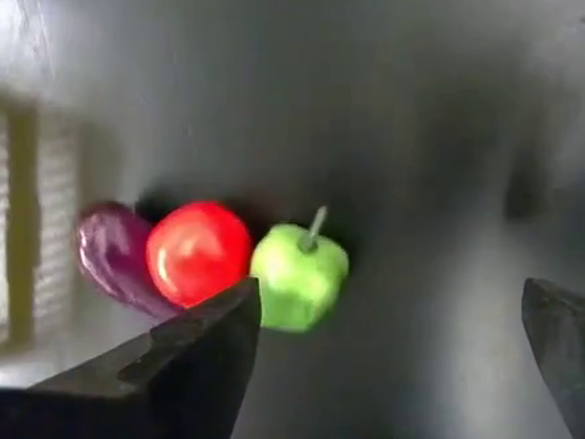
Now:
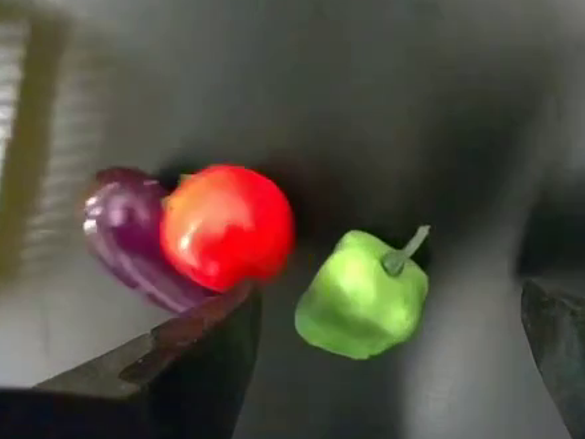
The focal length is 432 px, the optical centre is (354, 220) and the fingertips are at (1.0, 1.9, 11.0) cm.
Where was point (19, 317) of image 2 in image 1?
[40, 357]
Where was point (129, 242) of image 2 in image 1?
[118, 266]
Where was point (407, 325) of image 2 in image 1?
[325, 290]
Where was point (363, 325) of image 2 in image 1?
[287, 296]
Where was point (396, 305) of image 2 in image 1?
[314, 276]
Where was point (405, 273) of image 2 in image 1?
[319, 250]
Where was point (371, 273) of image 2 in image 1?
[289, 254]
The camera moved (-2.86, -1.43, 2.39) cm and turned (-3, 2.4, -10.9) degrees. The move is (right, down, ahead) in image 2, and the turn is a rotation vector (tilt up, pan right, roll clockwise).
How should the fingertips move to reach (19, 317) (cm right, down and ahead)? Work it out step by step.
Same point in image 1: (40, 357)
Lens distortion: small
Corrected for the turn = (40, 357) rotated by (3, -2.4, 10.9) degrees = (-3, 272)
Parallax in y = 272 − 317 = -45 px
Pixels from centre = 272 − 220 = 52 px
Depth = (focal length × move down − pixels from centre × move ahead) / parallax = (432 × (-1.43) − 52 × 2.39) / (-45) = (-617.76 − 124.28) / (-45) = -742.04 / (-45) = 16.5 cm
Right of the camera ≈ -13.0 cm
Down from the camera ≈ 3.7 cm
From the fingertips = (right, down, depth) − fingertips = (-13.0, 3.7, 16.5) − (1.0, 1.9, 11.0) = (-14.0, 1.8, 5.5) cm
Between the fingers? no
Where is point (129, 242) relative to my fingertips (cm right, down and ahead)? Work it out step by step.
Same point in image 1: (118, 266)
Lens distortion: small
Corrected for the turn = (118, 266) rotated by (3, -2.4, 10.9) degrees = (92, 196)
Parallax in y = 196 − 242 = -46 px
Pixels from centre = 196 − 220 = -24 px
Depth = (focal length × move down − pixels from centre × move ahead) / parallax = (432 × (-1.43) − (-24) × 2.39) / (-46) = (-617.76 − (-57.36)) / (-46) = -560.4 / (-46) = 12.2 cm
Right of the camera = (x − centre x) × depth / focal length = (129 − 354) × 12.2 / 432 = -6.4 cm
Down from the camera = (y − centre y) × depth / focal length = (242 − 220) × 12.2 / 432 = 0.6 cm
From the fingertips = (right, down, depth) − fingertips = (-6.4, 0.6, 12.2) − (1.0, 1.9, 11.0) = (-7.4, -1.3, 1.2) cm
Between the fingers? no
